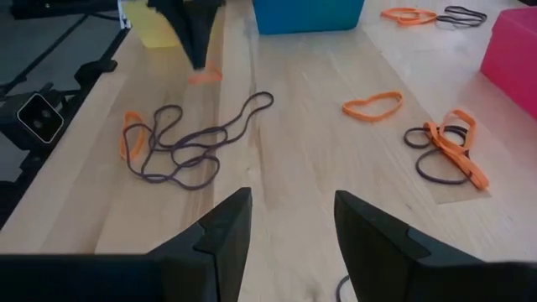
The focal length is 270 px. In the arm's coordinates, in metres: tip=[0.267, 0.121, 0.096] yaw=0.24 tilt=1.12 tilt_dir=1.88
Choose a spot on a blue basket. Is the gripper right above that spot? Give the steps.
Blue basket: pixel (284, 16)
Going straight down, the gripper lands at: (306, 284)
Offset right in the image ≈ 0.000 m
Offset up in the image ≈ 0.392 m
Image right, in the arm's axes = (cos(yaw), sin(yaw)) = (cos(0.24), sin(0.24)) = (0.971, 0.238)
Image up, in the arm's axes = (-sin(yaw), cos(yaw)) = (-0.238, 0.971)
Move = offset right · image right + offset up · image up = 0.000 · (0.971, 0.238) + 0.392 · (-0.238, 0.971) = (-0.093, 0.381) m
New position = tip + move = (0.267, 0.121) + (-0.093, 0.381) = (0.174, 0.502) m
Length of the move = √((-0.093)² + 0.381²) = 0.392 m
Lined up (within 0.02 m)? 0.392 ≥ 0.02, so no
